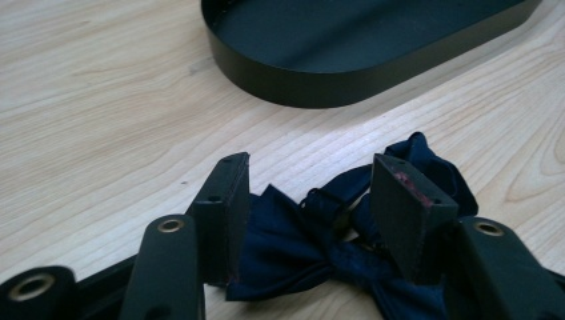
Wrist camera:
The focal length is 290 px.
Input: Taking depth into account, what's the distance between the spot at pixel (339,196) and the spot at pixel (512,24)? No need to be exact.
Output: about 21 centimeters
Input: Taking depth into account, what's the distance between the spot at pixel (92,230) and the spot at pixel (360,288)? No need to be exact.
Output: about 13 centimeters
Input: Taking depth into account, what's the distance between the spot at pixel (103,131) and the spot at pixel (260,155)? No need to be exact.
Output: about 10 centimeters
Input: Which of the spot at pixel (103,131) and the spot at pixel (291,20) is at the greater distance from the camera?
Output: the spot at pixel (291,20)
